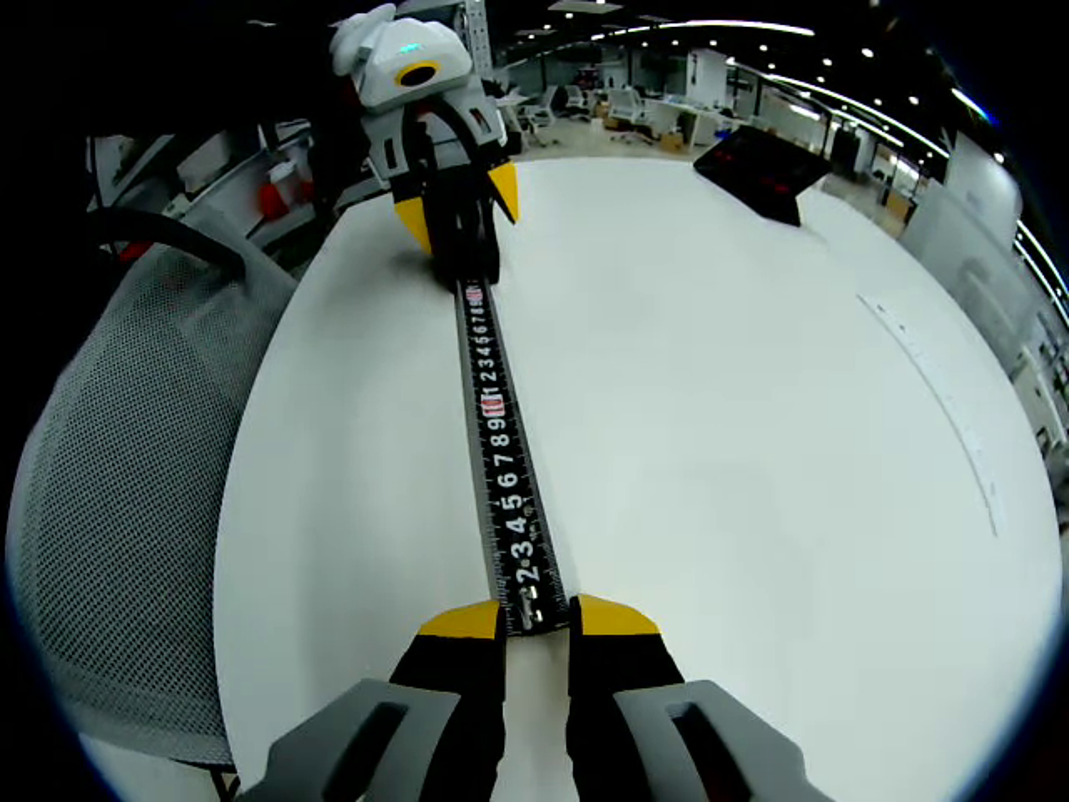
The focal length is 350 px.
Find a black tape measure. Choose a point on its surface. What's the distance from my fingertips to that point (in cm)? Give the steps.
Where the fingertips would meet: pixel (548, 588), depth ~ 12.5 cm
Black tape measure: pixel (518, 543), depth ~ 12.8 cm
Forward = object depth - fingertip depth = 12.8 - 12.5 = 0.3 cm
Right of the fingertips ~ -1.1 cm
Down from the fingertips ~ -1.8 cm
Straight-line distance = sqrt(forward**2 + right**2 + down**2) = sqrt(0.3**2 + (-1.1)**2 + (-1.8)**2) = 2.1 cm
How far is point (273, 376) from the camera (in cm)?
21.1
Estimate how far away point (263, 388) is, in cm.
20.6
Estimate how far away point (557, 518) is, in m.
0.144
